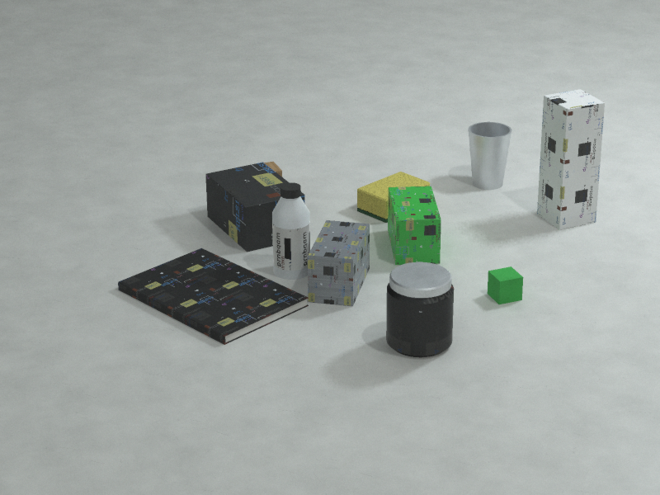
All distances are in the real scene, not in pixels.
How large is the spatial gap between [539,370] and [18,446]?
26.63 inches

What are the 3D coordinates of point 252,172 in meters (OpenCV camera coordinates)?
(-0.123, -0.120, 2.442)

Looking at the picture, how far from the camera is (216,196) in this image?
2.416 m

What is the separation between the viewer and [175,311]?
2153 millimetres

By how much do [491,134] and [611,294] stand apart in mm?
461

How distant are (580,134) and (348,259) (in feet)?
1.481

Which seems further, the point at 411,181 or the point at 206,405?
the point at 411,181

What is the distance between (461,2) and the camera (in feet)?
11.613

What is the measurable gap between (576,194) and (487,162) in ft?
0.627

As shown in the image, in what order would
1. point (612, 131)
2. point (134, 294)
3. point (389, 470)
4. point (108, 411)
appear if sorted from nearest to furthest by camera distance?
point (389, 470) → point (108, 411) → point (134, 294) → point (612, 131)

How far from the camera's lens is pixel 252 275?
2252 millimetres

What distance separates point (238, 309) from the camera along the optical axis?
215.5cm

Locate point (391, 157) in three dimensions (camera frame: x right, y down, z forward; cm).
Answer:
(10.7, -15.8, 269.4)

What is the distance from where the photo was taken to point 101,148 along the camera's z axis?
274.1 centimetres

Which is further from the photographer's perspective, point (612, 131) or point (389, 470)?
point (612, 131)

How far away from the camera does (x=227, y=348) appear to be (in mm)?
2082

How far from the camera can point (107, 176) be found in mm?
2622

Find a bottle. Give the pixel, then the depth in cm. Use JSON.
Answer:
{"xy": [290, 233], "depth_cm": 223.5}
